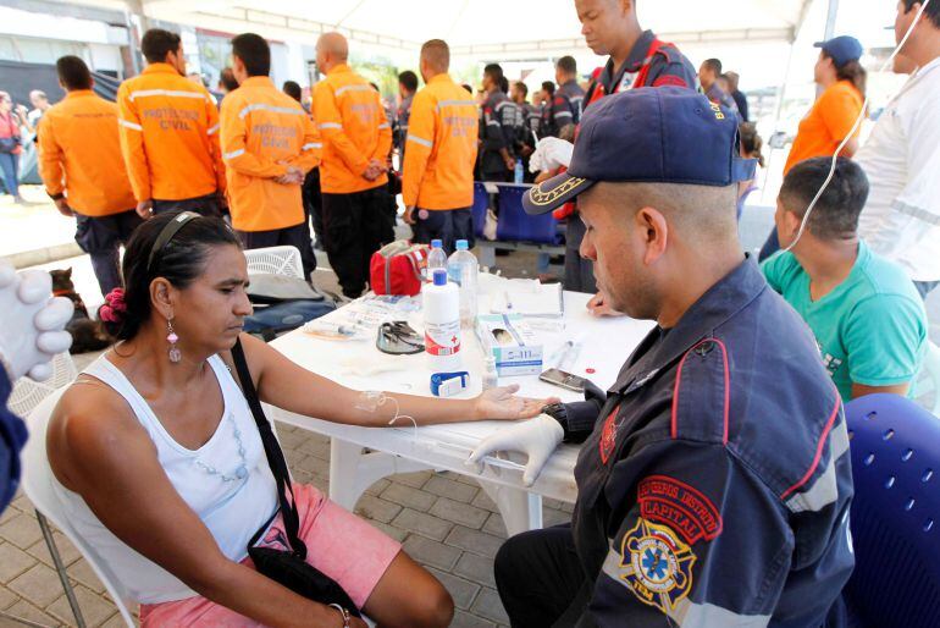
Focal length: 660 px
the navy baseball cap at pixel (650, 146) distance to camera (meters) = 0.858
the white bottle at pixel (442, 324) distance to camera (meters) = 1.378
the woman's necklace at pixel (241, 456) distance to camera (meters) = 1.188
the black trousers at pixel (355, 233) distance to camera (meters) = 3.540
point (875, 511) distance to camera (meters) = 0.964
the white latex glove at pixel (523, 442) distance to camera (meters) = 1.114
